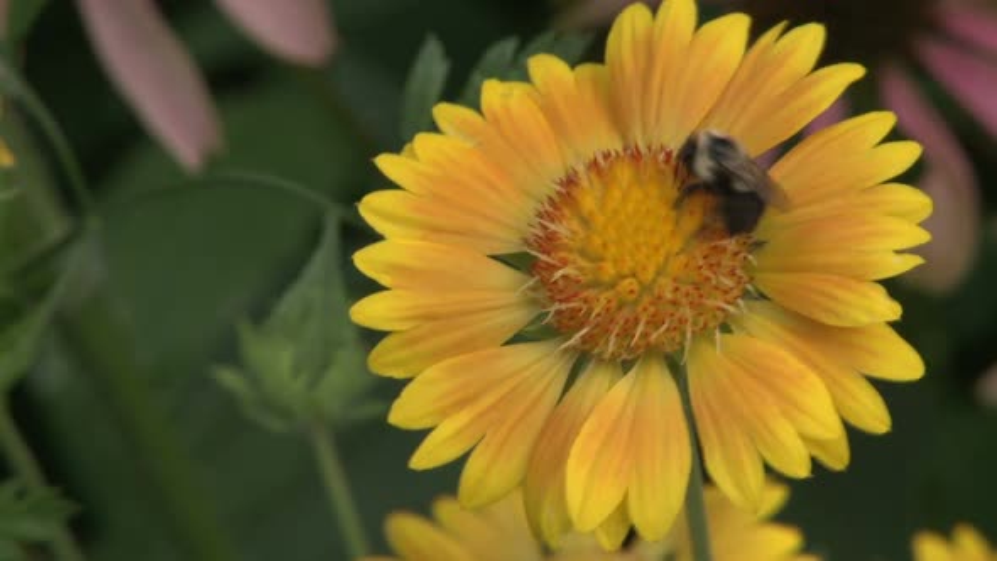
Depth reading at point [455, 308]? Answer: 341 mm
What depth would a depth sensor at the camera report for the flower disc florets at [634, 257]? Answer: 355 mm
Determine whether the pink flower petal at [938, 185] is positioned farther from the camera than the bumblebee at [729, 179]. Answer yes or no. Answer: yes
